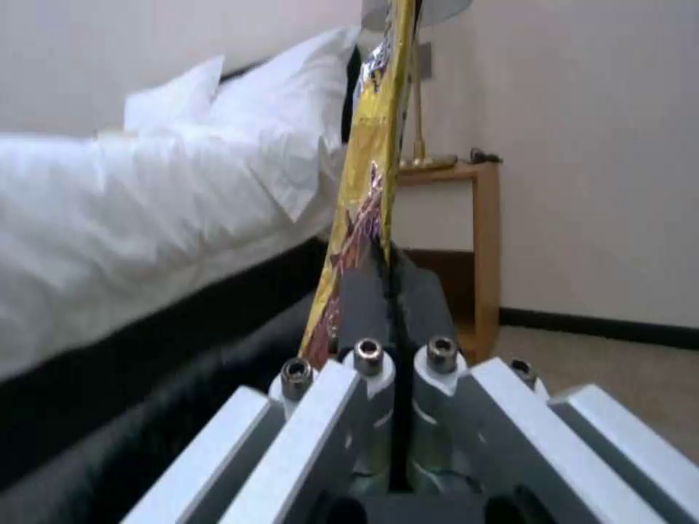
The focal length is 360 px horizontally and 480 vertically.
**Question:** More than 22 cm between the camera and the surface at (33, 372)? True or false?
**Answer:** True.

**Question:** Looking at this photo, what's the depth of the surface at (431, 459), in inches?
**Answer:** About 4 in.

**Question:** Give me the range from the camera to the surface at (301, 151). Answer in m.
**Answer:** About 0.88 m.

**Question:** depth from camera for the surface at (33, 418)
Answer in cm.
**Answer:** About 53 cm.

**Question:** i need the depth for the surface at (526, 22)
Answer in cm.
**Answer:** About 110 cm.

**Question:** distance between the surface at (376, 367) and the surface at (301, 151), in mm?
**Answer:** About 832 mm.

